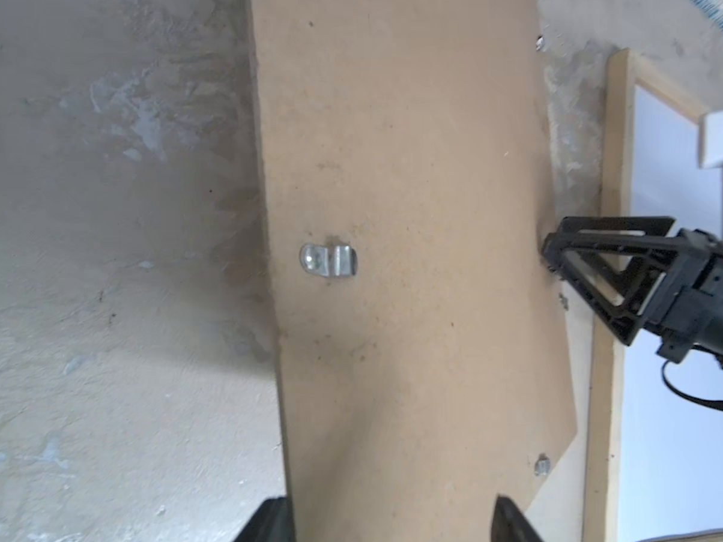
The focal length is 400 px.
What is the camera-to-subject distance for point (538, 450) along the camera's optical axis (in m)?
0.245

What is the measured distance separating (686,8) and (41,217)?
0.659 meters

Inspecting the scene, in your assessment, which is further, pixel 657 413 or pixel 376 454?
pixel 657 413

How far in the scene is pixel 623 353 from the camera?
330mm

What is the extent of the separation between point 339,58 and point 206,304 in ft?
0.475

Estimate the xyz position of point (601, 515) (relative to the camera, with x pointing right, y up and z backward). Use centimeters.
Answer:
(19.3, -18.4, -30.1)

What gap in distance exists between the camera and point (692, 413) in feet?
1.277

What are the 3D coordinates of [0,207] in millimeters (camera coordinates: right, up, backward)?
(-162, 26, -196)

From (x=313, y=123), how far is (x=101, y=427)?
175mm

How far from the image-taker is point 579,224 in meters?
0.311

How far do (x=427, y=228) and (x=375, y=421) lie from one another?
73mm

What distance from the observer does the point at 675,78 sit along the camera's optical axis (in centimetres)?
44.1

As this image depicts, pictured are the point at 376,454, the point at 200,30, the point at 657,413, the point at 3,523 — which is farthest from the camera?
the point at 657,413

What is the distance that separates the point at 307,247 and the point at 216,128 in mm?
157

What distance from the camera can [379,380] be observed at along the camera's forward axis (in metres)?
0.128

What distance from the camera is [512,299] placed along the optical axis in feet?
0.759

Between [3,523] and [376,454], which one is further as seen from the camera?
[3,523]

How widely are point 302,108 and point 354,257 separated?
0.137 ft

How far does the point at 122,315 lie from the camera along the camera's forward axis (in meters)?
0.209

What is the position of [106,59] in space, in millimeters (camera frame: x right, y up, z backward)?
(-129, 100, -220)

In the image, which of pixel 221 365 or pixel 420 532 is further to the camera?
pixel 221 365

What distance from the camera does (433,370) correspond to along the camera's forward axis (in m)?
0.155

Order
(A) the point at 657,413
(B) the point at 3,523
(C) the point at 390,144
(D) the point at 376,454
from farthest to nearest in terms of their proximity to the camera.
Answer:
(A) the point at 657,413 > (B) the point at 3,523 > (C) the point at 390,144 > (D) the point at 376,454
